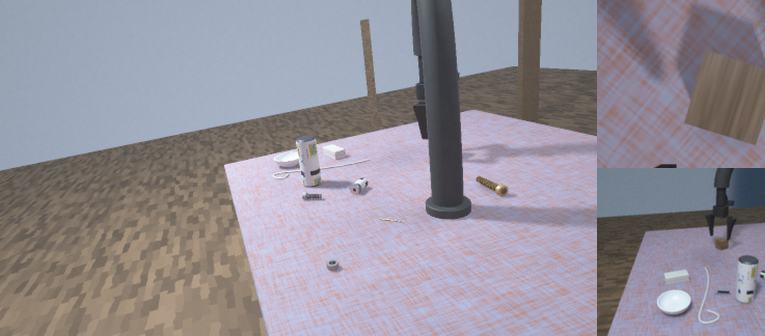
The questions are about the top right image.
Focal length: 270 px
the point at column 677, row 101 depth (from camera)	213 millimetres
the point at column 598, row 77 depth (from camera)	226 millimetres
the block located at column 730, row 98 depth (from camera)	158 millimetres
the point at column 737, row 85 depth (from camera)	157 millimetres
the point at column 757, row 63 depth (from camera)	199 millimetres
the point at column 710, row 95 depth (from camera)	161 millimetres
